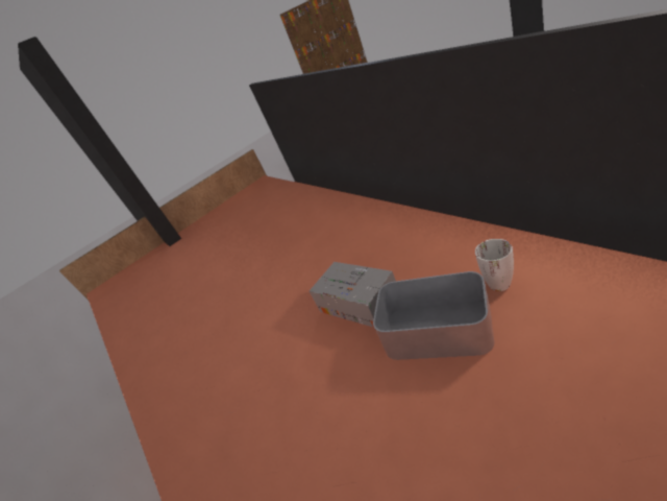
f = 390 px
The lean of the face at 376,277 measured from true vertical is 90 degrees.
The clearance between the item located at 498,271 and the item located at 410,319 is 2.4 centimeters.
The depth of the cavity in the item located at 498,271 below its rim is 8.7 centimeters.
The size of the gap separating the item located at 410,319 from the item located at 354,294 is 0.9 centimeters.
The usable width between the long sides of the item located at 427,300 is 12.8 centimeters.
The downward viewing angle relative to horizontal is 32 degrees.
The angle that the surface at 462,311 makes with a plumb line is 90 degrees.
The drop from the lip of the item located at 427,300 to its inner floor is 7.9 centimeters.
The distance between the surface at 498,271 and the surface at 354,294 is 29.0 centimeters.
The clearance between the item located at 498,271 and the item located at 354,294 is 17.6 centimeters.
